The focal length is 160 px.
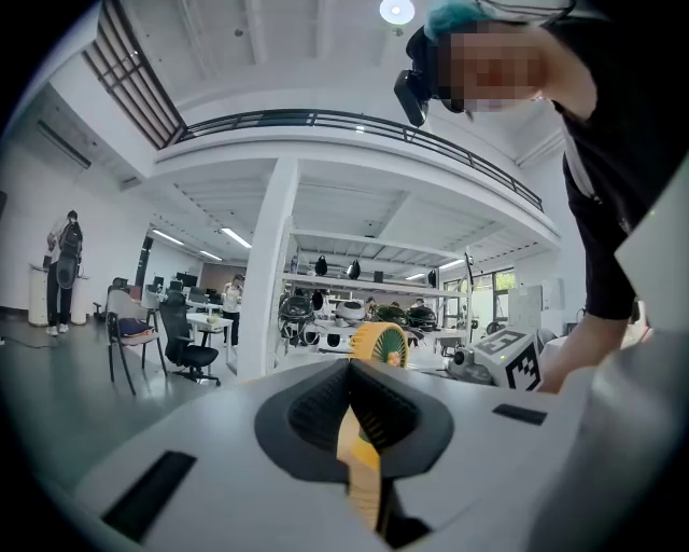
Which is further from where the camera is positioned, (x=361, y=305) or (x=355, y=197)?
(x=355, y=197)

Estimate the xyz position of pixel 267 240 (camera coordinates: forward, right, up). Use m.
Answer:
(1.274, -0.669, 0.303)

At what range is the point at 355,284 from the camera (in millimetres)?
1436

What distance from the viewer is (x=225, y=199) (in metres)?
2.405

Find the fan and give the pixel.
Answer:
[379, 344]

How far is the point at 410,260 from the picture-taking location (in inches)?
81.40

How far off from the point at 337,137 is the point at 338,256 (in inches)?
54.27

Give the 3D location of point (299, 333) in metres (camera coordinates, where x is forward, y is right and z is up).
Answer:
(1.261, -0.385, -0.463)

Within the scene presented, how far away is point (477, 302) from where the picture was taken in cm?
481.9

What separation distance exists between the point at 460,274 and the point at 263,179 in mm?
6635

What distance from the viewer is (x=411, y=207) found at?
2435 mm

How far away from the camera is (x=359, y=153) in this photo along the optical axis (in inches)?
59.47

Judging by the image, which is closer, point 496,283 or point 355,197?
point 355,197

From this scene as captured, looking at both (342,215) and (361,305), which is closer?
(361,305)

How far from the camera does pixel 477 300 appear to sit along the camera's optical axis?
4.827 m

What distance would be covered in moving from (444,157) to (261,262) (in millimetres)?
2351

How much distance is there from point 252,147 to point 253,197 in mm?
1155

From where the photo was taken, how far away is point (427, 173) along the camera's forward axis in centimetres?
159.8
